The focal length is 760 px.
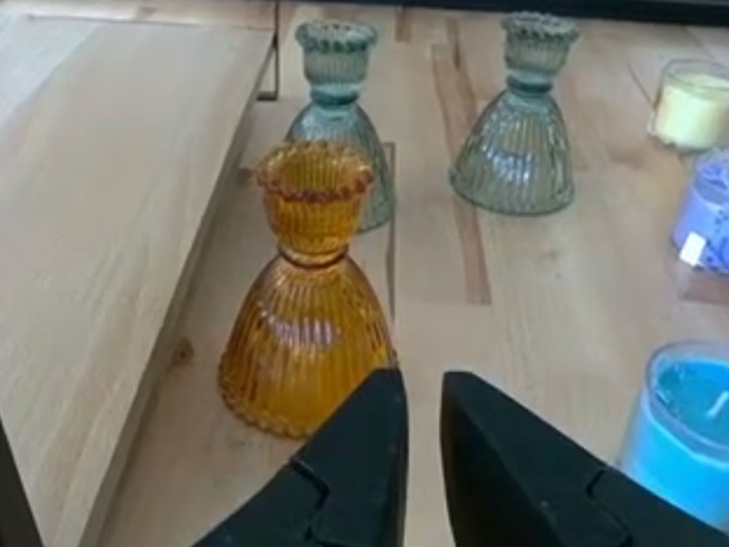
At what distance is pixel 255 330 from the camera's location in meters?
0.266

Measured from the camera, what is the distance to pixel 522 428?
0.276 ft

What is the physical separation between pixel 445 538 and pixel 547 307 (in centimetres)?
13.7

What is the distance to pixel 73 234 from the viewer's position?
254 millimetres

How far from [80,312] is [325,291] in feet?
0.257

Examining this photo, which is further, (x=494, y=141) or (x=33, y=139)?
(x=494, y=141)

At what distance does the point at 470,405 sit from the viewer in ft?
0.300

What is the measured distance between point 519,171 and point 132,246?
0.705 ft

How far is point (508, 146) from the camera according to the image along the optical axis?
0.401 metres

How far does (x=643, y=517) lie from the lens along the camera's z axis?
0.212 ft

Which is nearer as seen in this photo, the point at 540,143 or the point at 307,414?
the point at 307,414

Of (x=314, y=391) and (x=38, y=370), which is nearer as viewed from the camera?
(x=38, y=370)

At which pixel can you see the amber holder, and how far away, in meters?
(302, 298), 0.256 meters

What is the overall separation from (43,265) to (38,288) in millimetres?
12

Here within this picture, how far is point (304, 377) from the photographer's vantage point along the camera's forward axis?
25.7 cm

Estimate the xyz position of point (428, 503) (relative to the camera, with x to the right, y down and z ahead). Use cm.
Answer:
(2.0, 7.1, 23.4)

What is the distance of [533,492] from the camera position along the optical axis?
0.069 meters

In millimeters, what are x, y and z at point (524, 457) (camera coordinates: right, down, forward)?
(16, 18, 77)
